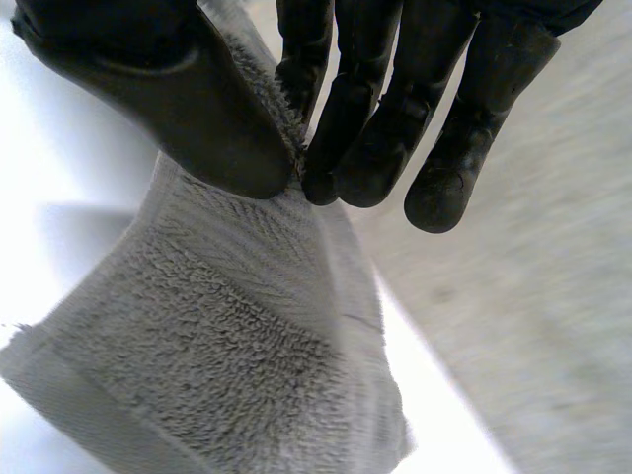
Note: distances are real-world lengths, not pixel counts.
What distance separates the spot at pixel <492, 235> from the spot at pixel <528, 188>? approx. 8.0 cm
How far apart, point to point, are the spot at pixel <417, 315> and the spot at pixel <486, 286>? approx. 11.1 cm
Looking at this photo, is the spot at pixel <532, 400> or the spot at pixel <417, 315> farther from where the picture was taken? the spot at pixel <417, 315>
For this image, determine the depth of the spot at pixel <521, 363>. approx. 51.9 cm
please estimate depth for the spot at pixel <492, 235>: approx. 55.4 cm
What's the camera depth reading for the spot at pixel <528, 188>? approx. 53.3 cm
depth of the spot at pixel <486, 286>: approx. 55.2 cm
